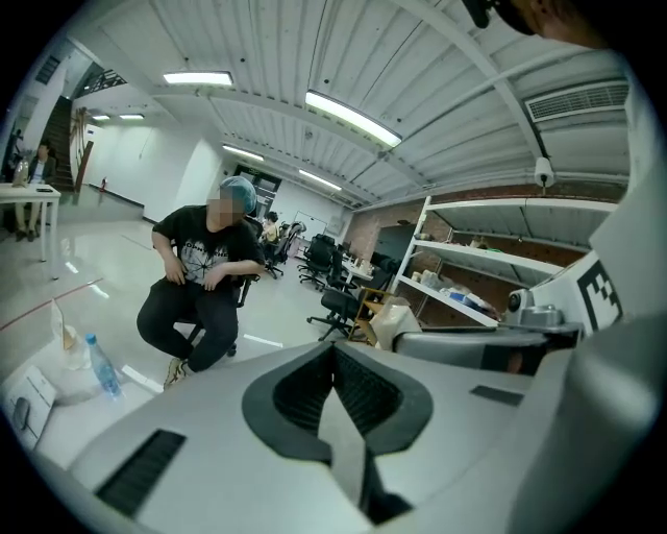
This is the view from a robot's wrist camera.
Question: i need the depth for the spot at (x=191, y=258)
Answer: Somewhere near 68.0 cm.

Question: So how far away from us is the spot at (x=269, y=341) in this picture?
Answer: Maybe 134.7 cm.

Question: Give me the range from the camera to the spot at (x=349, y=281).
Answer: 281.0 cm or so.

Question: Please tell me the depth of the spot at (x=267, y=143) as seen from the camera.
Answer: Depth: 325.4 cm.

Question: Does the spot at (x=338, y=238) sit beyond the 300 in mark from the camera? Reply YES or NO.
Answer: NO.

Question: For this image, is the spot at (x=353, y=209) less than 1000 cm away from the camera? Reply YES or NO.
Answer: YES.

